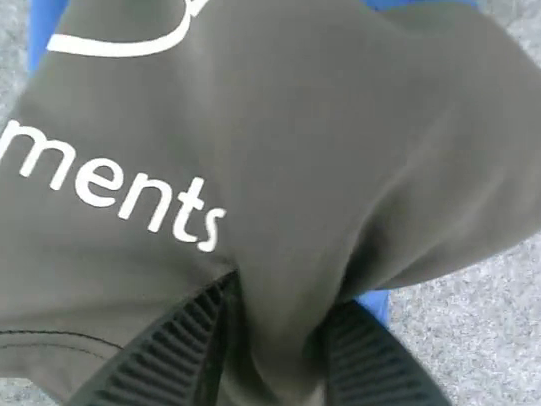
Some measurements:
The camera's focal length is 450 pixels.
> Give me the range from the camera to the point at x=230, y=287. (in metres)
0.125 meters
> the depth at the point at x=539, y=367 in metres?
0.198 meters
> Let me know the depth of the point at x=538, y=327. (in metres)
0.194 meters
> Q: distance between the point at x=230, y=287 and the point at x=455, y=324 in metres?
0.117 meters
